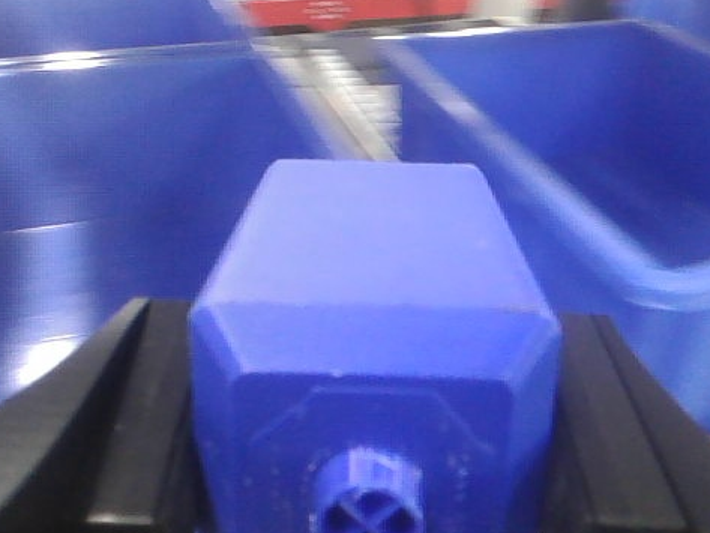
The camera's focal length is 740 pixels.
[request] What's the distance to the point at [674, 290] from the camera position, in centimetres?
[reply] roughly 42.8 cm
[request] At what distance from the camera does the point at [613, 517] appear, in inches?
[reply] roughly 3.0 in
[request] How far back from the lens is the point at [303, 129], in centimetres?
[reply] roughly 61.2 cm
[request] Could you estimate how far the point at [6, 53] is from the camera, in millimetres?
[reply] roughly 1105 mm
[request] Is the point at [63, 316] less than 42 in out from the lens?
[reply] yes
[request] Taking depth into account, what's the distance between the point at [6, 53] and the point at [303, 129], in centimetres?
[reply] roughly 72.4 cm
